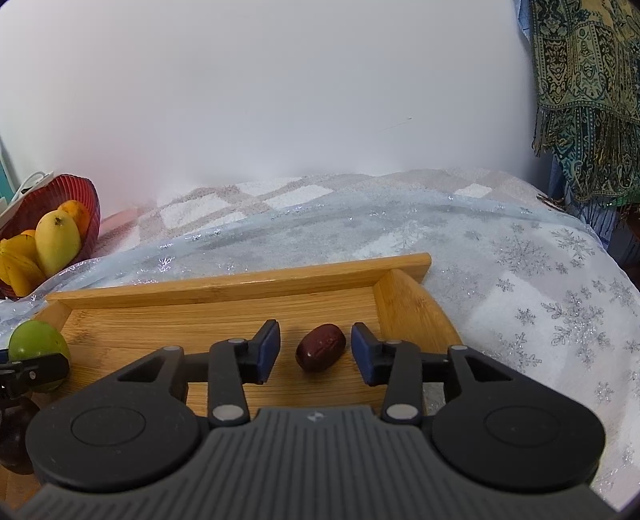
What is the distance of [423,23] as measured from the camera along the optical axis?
1.060 feet

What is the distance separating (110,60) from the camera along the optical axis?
333 millimetres

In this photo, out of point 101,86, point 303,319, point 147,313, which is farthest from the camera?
point 101,86

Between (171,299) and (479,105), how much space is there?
50.9 centimetres

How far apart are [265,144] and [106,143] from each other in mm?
315

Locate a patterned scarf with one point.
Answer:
(588, 79)

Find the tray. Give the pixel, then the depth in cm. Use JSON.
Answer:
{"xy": [223, 315], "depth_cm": 20.6}

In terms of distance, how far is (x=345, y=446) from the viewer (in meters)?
0.047

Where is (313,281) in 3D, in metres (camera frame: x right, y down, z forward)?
(-0.002, 0.018, 0.209)

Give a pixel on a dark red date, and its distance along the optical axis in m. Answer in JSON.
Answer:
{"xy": [321, 347], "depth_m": 0.159}

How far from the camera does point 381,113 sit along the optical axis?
0.418 meters

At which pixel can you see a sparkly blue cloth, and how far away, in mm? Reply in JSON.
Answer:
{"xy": [520, 280], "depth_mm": 209}

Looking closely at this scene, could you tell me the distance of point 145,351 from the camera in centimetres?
18.7

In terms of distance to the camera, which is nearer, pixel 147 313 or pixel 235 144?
pixel 147 313

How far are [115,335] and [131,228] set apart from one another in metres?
0.247

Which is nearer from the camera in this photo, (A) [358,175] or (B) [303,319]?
(B) [303,319]

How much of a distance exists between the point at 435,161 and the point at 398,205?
21.5cm

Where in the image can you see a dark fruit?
[14, 432]

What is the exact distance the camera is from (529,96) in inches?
14.57

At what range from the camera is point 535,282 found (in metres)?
0.203

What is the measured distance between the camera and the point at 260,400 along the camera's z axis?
15.3 centimetres

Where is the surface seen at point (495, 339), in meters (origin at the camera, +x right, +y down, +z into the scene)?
(0.119, 0.056, 0.169)
